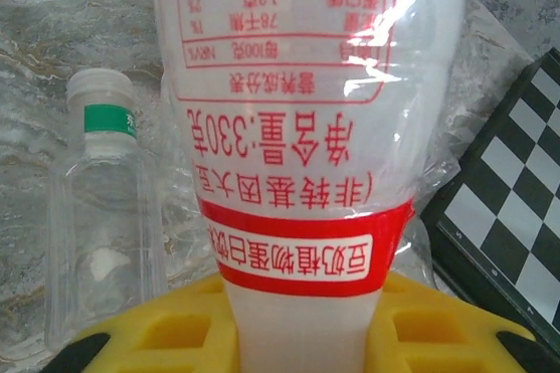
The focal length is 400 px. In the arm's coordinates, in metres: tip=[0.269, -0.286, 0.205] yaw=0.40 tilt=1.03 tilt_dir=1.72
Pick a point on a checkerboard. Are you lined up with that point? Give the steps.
Checkerboard: pixel (520, 224)
Going straight down, the gripper lands at: (299, 292)
Gap right in the image: about 0.265 m
Gap up in the image: about 0.096 m
Image right, in the arm's axes = (cos(yaw), sin(yaw)) = (cos(0.40), sin(0.40)) = (0.921, 0.389)
Image up, in the arm's axes = (-sin(yaw), cos(yaw)) = (-0.389, 0.921)
Move = gap right * image right + gap up * image up = 0.265 * (0.921, 0.389) + 0.096 * (-0.389, 0.921) = (0.207, 0.192) m
New position = tip + move = (0.269, -0.286) + (0.207, 0.192) = (0.476, -0.094) m
Distance to move = sqrt(0.207^2 + 0.192^2) = 0.282 m
Lined up (within 0.02 m)? 0.282 >= 0.02, so no
